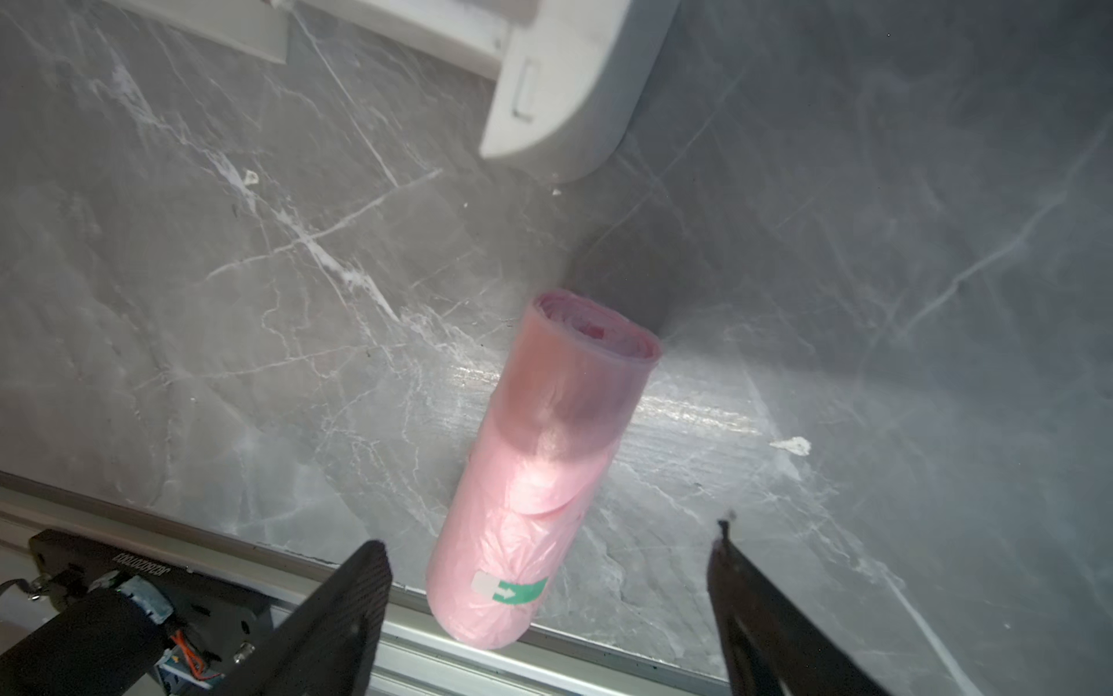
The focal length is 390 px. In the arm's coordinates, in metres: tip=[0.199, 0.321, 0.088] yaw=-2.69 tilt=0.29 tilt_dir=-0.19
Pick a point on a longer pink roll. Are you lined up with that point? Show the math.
Longer pink roll: pixel (585, 356)
Where the gripper would land: (569, 484)
Gap right in the picture ≈ 0.004 m
Gap up in the picture ≈ 0.041 m
Picture right, in the arm's axes = (cos(yaw), sin(yaw)) = (cos(-2.69), sin(-2.69)) = (-0.900, -0.436)
Picture up, in the arm's axes = (-sin(yaw), cos(yaw)) = (0.436, -0.900)
Move = gap right × picture right + gap up × picture up = 0.004 × (-0.900, -0.436) + 0.041 × (0.436, -0.900) = (0.014, -0.039) m
New position = tip + move = (0.199, 0.321) + (0.014, -0.039) = (0.213, 0.282) m
Length of the move = √(0.014² + (-0.039)²) = 0.041 m
Lined up (within 0.02 m)? 0.041 ≥ 0.02, so no
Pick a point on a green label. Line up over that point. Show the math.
Green label: pixel (508, 593)
Where the gripper would land: (569, 484)
Gap right in the picture ≈ -0.020 m
Gap up in the picture ≈ -0.045 m
Picture right, in the arm's axes = (cos(yaw), sin(yaw)) = (cos(-2.69), sin(-2.69)) = (-0.900, -0.436)
Picture up, in the arm's axes = (-sin(yaw), cos(yaw)) = (0.436, -0.900)
Move = gap right × picture right + gap up × picture up = -0.020 × (-0.900, -0.436) + (-0.045) × (0.436, -0.900) = (-0.002, 0.049) m
New position = tip + move = (0.199, 0.321) + (-0.002, 0.049) = (0.197, 0.370) m
Length of the move = √((-0.002)² + 0.049²) = 0.049 m
Lined up before moving (within 0.02 m)? 0.049 ≥ 0.02, so no
